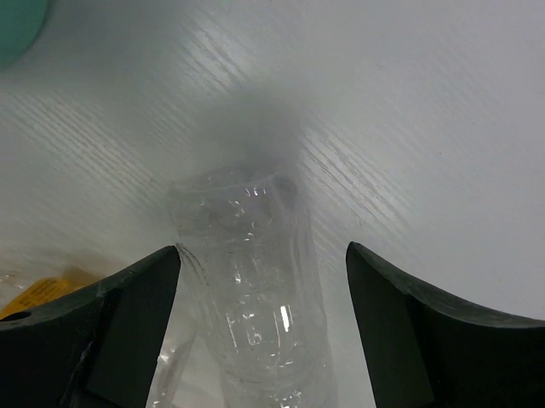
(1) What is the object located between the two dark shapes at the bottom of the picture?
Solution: A clear plastic bottle
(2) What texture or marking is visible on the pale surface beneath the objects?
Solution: Fine parallel streaks
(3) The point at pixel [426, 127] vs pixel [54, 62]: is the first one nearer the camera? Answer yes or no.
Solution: no
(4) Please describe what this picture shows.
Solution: A clear plastic bottle lies on a pale grey surface between two black gripper fingers, with another transparent item bearing an orange-yellow part at the lower left and part of a green object in the upper left corner.
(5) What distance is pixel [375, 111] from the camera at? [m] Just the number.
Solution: 0.186
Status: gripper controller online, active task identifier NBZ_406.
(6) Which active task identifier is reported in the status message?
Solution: NBZ_406
